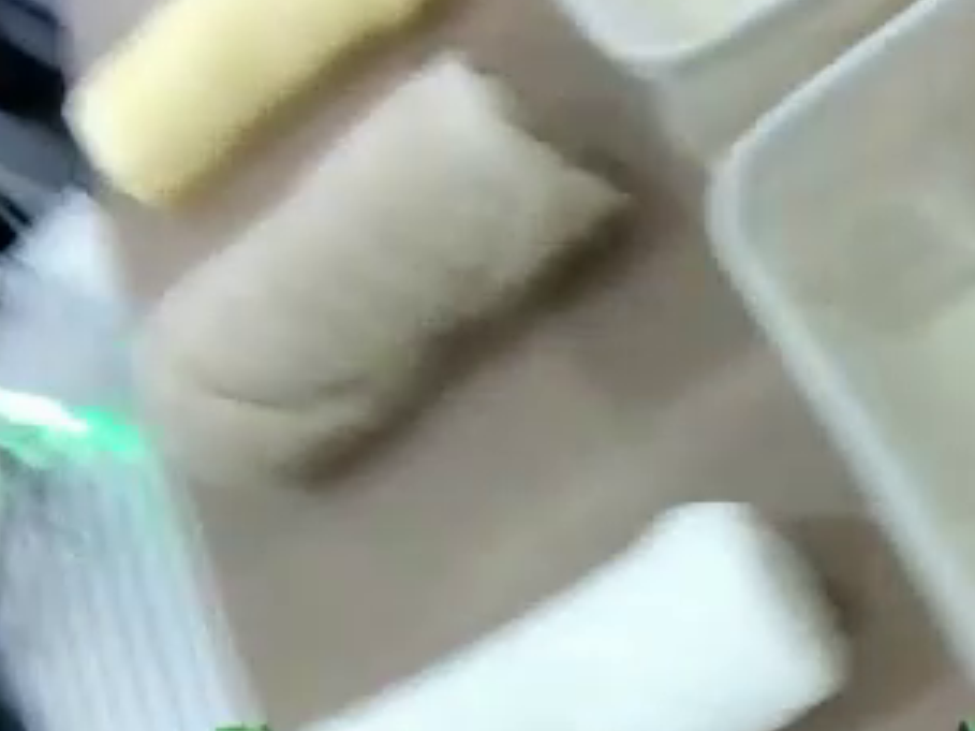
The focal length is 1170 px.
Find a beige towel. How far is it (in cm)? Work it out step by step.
Location: (287, 346)
Endpoints: (284, 196), (429, 360)
Span in the image = √((429 − 284)² + (360 − 196)²) = 219 px
Physical span ≈ 9.3 cm
Depth = focal length × physical span ÷ span in the image = 1170 × 9.3 ÷ 219 = 49.7 cm
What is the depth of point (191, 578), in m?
0.763
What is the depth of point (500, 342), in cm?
50.2
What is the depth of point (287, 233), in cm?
45.9
